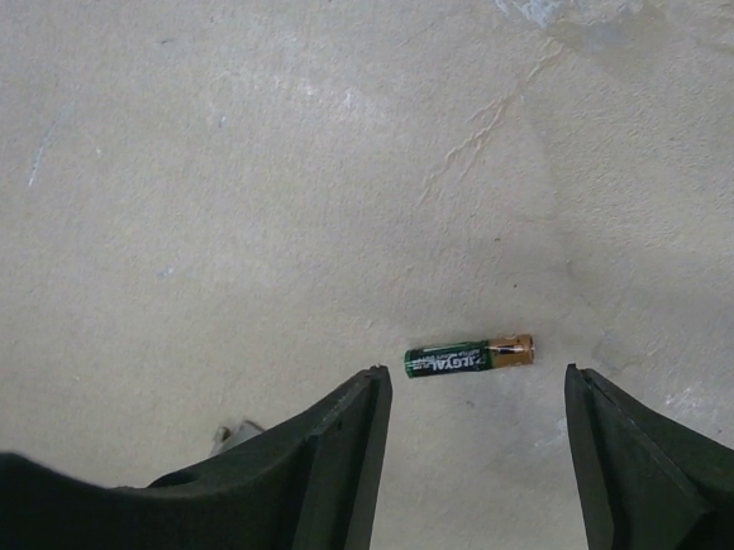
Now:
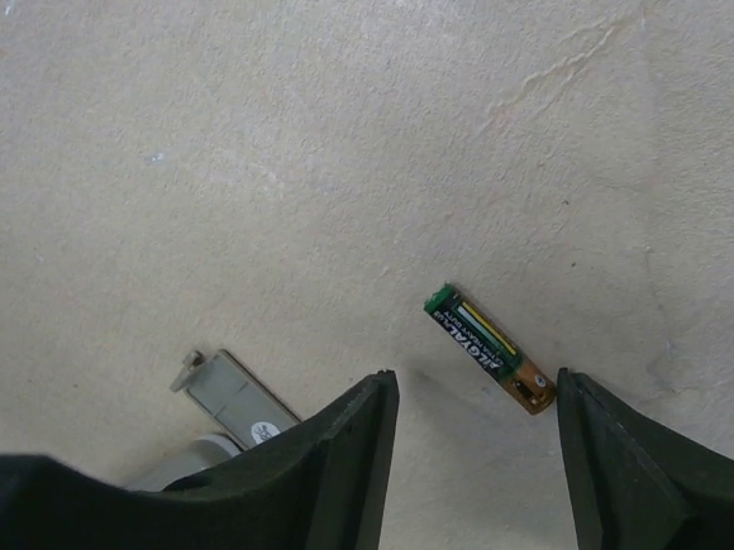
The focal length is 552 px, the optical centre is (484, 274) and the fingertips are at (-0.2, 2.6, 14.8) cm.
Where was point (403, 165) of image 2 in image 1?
[367, 237]
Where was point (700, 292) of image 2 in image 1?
[616, 286]
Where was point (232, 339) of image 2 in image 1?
[252, 410]
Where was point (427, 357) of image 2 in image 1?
[417, 386]
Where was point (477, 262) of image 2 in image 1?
[441, 300]
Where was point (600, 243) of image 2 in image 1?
[531, 264]
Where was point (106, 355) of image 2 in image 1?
[145, 450]
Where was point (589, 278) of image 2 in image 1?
[529, 294]
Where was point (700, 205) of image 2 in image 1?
[598, 220]
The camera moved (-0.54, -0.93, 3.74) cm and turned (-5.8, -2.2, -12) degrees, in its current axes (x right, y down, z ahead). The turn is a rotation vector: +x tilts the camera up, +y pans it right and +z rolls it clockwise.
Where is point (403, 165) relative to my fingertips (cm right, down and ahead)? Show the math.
Match in image 1: (367, 237)
Lens distortion: small
Corrected for the turn = (367, 237) rotated by (5.8, 2.2, 12) degrees = (404, 160)
Disparity in y = 160 - 165 = -5 px, too small to triangulate
Depth ≈ 14.4 cm
Right of the camera = (x - centre x) · depth / focal length = (403 - 484) · 14.4 / 552 = -2.1 cm
Down from the camera = (y - centre y) · depth / focal length = (165 - 274) · 14.4 / 552 = -2.8 cm
Offset = (right, down, depth) - fingertips = (-2.1, -2.8, 14.4) - (-0.2, 2.6, 14.8) = (-1.9, -5.4, -0.4) cm
Is that point where the fingertips would close? no
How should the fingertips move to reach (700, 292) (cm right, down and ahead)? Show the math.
Match in image 1: (616, 286)
Lens distortion: small
Corrected for the turn = (616, 286) rotated by (5.8, 2.2, 12) degrees = (639, 260)
Disparity in x = 639 - 700 = -61 px
Pixels from centre = 639 - 484 = 155 px
Depth = (focal length · move right - pixels from centre · move ahead) / disparity = (552 · (-0.54) - 155 · 3.74) / (-61) = (-298.08 - 579.7) / (-61) = -877.78 / (-61) = 14.4 cm
Right of the camera = (x - centre x) · depth / focal length = (700 - 484) · 14.4 / 552 = 5.6 cm
Down from the camera = (y - centre y) · depth / focal length = (292 - 274) · 14.4 / 552 = 0.5 cm
Offset = (right, down, depth) - fingertips = (5.6, 0.5, 14.4) - (-0.2, 2.6, 14.8) = (5.8, -2.1, -0.4) cm
Is that point where the fingertips would close? no
